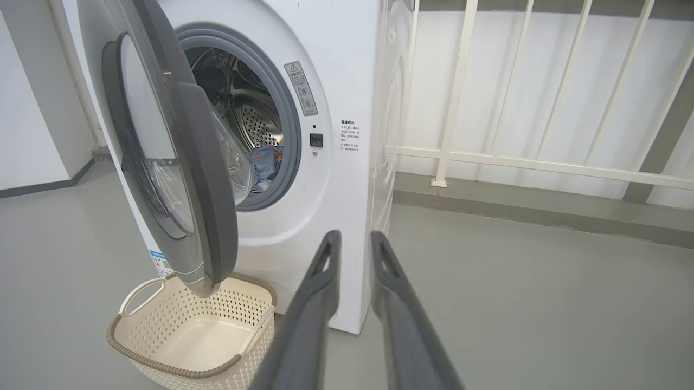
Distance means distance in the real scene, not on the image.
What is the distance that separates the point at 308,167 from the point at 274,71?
6.30 inches

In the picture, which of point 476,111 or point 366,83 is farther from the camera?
point 476,111

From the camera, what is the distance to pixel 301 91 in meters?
0.407

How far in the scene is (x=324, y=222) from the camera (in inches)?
18.68

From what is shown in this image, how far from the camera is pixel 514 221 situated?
3.381 ft

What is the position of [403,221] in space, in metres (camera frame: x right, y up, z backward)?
(0.221, -0.103, -1.036)

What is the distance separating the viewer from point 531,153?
1042 mm

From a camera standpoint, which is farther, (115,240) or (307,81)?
(115,240)

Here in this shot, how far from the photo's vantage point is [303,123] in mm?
432

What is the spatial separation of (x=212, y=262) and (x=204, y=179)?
0.099 m

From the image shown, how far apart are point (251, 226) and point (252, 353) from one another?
0.236m

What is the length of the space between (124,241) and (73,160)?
63.8 cm

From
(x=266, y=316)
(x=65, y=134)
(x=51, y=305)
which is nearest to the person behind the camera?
(x=266, y=316)

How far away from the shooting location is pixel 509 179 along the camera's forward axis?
113.5 centimetres

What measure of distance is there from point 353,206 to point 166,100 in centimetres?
29.5

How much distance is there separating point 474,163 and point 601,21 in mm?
615

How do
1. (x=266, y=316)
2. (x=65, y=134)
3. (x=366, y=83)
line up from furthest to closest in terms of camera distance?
1. (x=65, y=134)
2. (x=266, y=316)
3. (x=366, y=83)

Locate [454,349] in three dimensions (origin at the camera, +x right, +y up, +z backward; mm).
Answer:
(226, -324, -552)

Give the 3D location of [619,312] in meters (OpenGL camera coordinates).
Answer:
(0.676, -0.290, -0.620)

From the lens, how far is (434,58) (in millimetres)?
1003

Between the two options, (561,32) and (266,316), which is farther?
(561,32)

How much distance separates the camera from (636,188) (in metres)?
0.980

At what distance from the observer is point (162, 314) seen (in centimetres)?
57.1
